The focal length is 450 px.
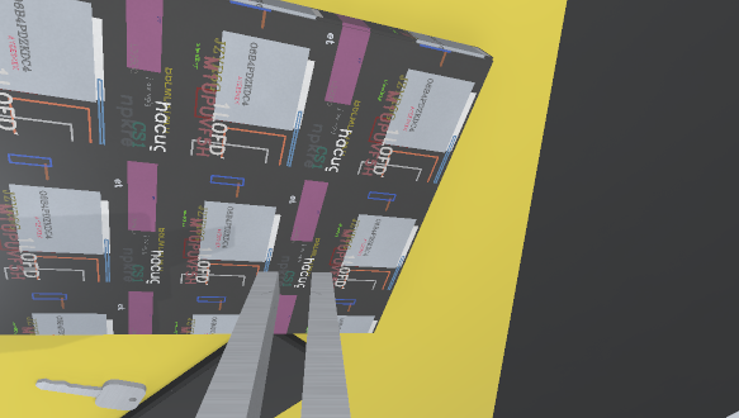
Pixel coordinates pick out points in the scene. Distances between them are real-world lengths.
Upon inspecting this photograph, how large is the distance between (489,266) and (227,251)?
145 millimetres

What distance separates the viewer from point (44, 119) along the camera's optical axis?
135mm

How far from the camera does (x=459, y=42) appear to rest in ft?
0.567

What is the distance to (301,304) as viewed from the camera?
0.214m

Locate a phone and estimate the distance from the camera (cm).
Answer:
(178, 404), 24.1 cm

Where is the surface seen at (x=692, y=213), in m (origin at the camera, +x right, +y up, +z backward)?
(0.188, -0.003, -0.276)

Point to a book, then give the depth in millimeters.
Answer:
(100, 139), 143 millimeters

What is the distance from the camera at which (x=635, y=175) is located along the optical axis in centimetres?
24.3

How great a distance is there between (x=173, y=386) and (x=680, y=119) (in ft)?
0.956

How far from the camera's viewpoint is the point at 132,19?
4.99 inches

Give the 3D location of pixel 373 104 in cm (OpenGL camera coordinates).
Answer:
(0.1, 3.7, -16.4)

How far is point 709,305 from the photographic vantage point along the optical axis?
0.350m

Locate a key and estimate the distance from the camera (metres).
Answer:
[103,394], 0.228 metres

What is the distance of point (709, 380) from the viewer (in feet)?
1.438

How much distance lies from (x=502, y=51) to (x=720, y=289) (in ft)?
0.925

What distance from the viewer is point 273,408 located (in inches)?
10.52

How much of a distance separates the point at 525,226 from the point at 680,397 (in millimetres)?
339
